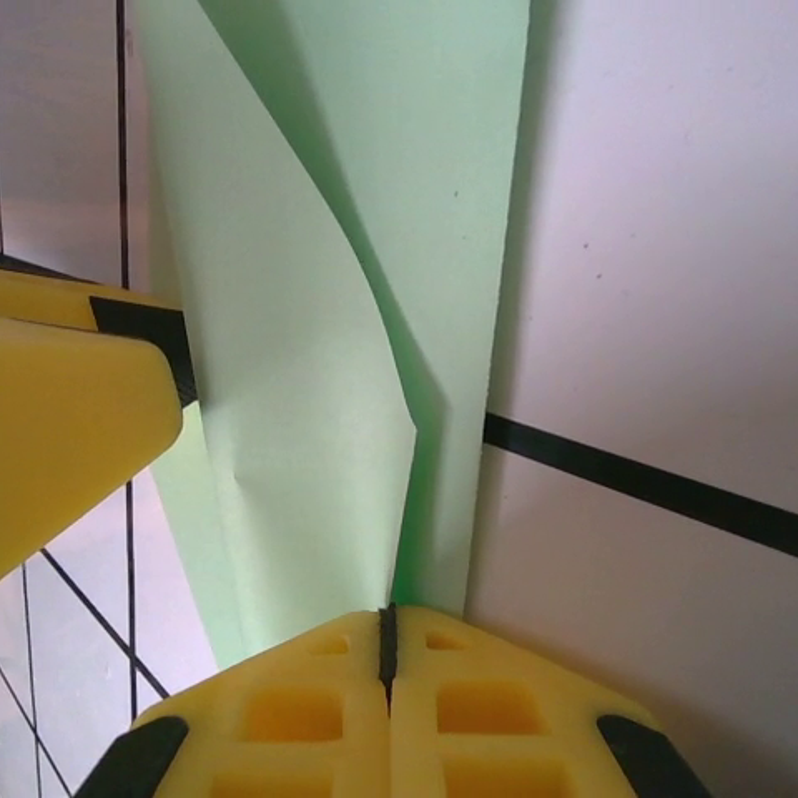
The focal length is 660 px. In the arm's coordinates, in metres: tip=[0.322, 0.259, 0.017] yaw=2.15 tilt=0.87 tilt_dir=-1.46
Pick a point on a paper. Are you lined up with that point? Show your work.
Paper: pixel (288, 547)
Going straight down, the gripper lands at: (422, 633)
Offset right in the image ≈ -0.027 m
Offset up in the image ≈ 0.008 m
Image right, in the arm's axes = (cos(yaw), sin(yaw)) = (cos(2.15), sin(2.15)) = (-0.547, 0.837)
Image up, in the arm's axes = (-sin(yaw), cos(yaw)) = (-0.837, -0.547)
Move = offset right * image right + offset up * image up = -0.027 * (-0.547, 0.837) + 0.008 * (-0.837, -0.547) = (0.008, -0.027) m
Goal = tip + move = (0.322, 0.259) + (0.008, -0.027) = (0.330, 0.232) m
Length of the move = sqrt(0.008^2 + (-0.027)^2) = 0.028 m
Lined up (within 0.02 m)? 0.028 >= 0.02, so no
